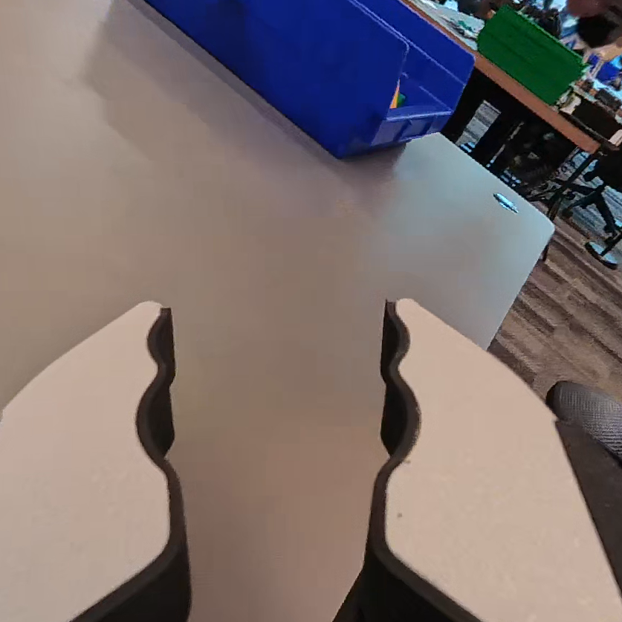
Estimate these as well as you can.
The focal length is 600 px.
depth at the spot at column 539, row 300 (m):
2.795
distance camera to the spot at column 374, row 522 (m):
0.075
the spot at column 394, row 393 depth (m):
0.100
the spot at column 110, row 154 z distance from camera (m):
0.326
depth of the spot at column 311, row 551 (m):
0.204
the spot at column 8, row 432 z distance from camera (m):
0.086
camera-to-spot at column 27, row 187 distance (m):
0.270
